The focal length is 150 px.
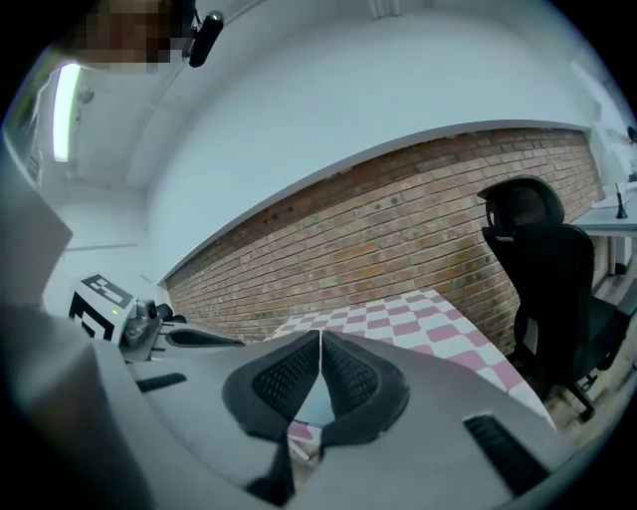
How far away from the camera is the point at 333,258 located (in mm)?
783

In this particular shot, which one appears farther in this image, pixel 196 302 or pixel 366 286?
pixel 196 302

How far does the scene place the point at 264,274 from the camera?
0.954m

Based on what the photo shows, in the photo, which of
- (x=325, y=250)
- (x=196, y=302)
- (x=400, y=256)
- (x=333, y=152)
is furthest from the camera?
(x=196, y=302)

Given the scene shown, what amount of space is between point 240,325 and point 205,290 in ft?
1.758

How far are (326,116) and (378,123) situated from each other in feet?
0.850

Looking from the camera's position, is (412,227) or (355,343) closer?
(355,343)

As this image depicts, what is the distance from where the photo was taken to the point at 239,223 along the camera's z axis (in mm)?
914

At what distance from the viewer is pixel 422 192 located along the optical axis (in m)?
0.605

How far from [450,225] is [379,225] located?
348 mm

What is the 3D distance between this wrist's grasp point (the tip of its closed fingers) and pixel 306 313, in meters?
0.819

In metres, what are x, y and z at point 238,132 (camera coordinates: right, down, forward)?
(-0.555, -0.837, 0.783)

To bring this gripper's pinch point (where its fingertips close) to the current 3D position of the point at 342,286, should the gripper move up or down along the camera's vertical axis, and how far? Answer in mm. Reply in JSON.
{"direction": "down", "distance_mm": 110}

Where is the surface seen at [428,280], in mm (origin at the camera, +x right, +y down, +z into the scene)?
(524, 119, 628)

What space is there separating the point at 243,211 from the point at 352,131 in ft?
2.337

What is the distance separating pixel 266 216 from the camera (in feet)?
2.981

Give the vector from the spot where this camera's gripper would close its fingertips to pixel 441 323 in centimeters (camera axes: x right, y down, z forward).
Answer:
(37.3, 15.0, 25.0)

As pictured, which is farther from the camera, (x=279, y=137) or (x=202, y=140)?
(x=202, y=140)

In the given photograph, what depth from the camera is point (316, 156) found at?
0.631 metres

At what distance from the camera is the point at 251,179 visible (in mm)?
768

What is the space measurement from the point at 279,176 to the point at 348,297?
2.377 ft

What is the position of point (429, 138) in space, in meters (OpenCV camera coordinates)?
(0.517, -0.550, 0.508)

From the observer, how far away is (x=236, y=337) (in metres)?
1.138

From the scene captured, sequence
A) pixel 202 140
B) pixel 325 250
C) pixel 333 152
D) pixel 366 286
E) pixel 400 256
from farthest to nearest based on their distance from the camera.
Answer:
pixel 202 140 → pixel 325 250 → pixel 366 286 → pixel 400 256 → pixel 333 152

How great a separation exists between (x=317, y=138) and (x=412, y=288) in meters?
0.860

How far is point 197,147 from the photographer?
0.967m

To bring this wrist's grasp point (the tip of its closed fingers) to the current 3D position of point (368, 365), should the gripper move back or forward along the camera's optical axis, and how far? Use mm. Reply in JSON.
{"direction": "back", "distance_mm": 48}
